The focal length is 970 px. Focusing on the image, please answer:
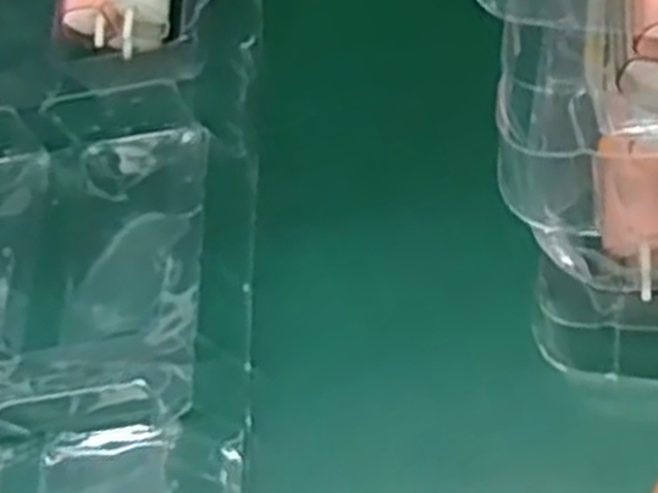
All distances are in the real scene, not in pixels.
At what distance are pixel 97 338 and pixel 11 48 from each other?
0.418 feet

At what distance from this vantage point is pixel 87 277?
31.7 centimetres

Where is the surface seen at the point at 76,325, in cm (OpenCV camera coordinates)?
(-7.2, 2.2, 30.8)

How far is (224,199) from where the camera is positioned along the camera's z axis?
0.314 meters

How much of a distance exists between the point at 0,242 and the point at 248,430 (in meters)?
0.108

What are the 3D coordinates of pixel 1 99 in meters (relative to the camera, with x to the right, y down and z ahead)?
(-0.110, -0.052, 0.357)

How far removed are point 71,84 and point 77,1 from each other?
0.033 m

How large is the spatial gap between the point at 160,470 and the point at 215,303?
4.8cm

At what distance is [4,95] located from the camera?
14.05 inches

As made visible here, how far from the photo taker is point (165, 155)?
331 millimetres

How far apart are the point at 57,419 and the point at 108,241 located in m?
0.058

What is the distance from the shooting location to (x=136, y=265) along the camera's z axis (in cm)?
31.6

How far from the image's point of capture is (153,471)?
0.283 metres

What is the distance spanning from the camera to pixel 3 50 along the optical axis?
37.0cm

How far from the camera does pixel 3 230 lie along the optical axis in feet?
1.092

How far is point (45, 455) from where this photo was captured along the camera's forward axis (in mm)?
292

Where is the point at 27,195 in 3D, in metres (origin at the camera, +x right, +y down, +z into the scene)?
(-0.094, -0.017, 0.336)

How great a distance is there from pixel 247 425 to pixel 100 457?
0.040 metres
